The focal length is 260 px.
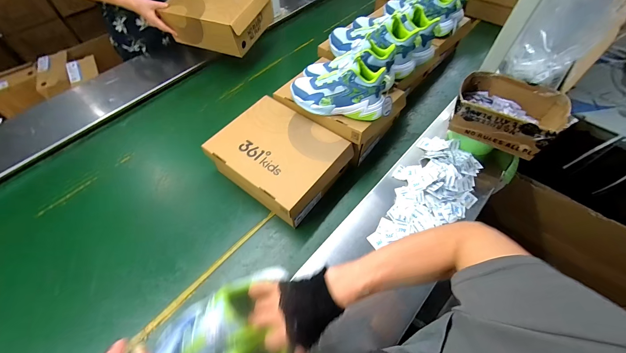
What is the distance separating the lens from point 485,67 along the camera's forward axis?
0.737 m

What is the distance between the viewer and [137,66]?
3.447 feet

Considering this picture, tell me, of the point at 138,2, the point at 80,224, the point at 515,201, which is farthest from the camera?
the point at 515,201

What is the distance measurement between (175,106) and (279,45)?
19.49 inches

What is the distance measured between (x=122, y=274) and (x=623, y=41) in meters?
1.975

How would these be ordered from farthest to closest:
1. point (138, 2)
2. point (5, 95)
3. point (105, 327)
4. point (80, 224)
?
point (5, 95) → point (138, 2) → point (80, 224) → point (105, 327)

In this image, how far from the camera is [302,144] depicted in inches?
26.53

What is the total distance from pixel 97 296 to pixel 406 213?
722 mm

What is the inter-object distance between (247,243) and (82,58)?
1286 mm

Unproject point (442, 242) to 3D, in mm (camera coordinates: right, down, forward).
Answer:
(158, 80, 321)

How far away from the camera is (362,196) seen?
709 mm

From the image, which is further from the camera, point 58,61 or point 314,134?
point 58,61

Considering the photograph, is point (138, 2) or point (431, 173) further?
point (138, 2)

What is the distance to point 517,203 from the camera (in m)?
1.035

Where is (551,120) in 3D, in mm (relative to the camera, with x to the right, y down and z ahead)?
(602, -140, 668)

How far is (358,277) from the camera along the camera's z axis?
1.133ft

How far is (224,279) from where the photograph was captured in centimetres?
60.8

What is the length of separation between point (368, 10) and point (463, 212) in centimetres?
110.4

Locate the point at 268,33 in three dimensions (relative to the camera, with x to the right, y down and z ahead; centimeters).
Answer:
(-19.5, -61.9, 114.7)

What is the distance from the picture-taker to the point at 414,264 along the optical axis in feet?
1.081

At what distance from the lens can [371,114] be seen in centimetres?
65.0

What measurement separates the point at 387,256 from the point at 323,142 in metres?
0.388
